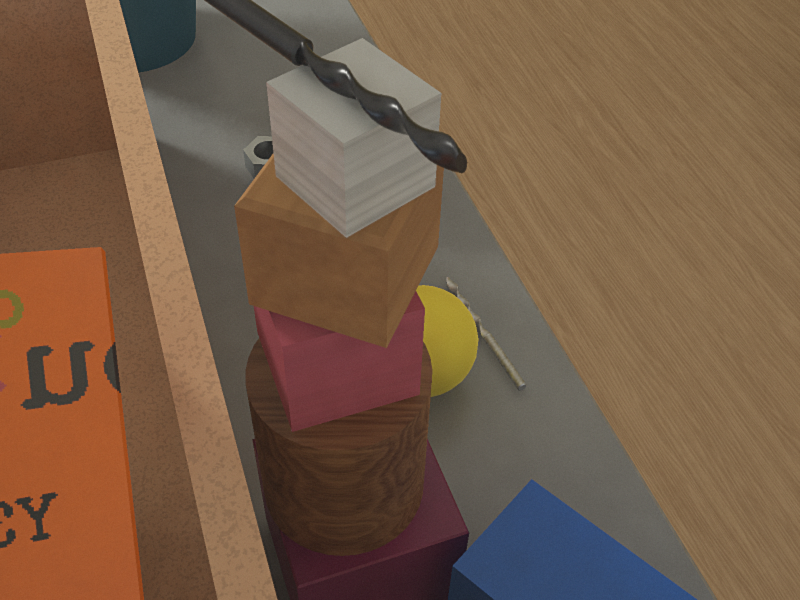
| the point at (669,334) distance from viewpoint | 51.2 inches. |
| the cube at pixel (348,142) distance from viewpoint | 6.0 inches. |
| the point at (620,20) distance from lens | 71.7 inches. |
